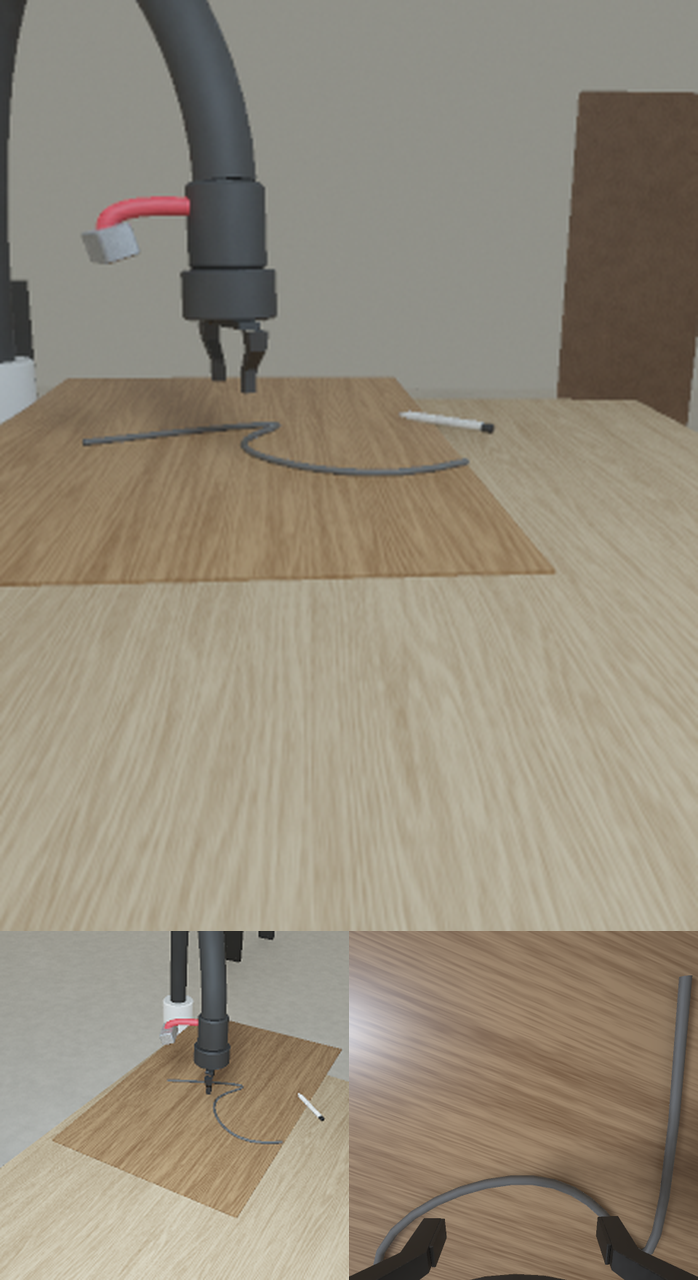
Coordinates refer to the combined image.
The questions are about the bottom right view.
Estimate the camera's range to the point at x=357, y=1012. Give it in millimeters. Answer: 150
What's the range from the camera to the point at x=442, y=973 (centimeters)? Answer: 14.2
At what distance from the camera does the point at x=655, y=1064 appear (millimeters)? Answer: 150
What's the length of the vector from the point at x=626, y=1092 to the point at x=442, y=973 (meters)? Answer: 0.119
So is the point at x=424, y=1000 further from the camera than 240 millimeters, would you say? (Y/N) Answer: N
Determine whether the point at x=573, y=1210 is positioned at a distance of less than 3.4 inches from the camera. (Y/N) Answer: N
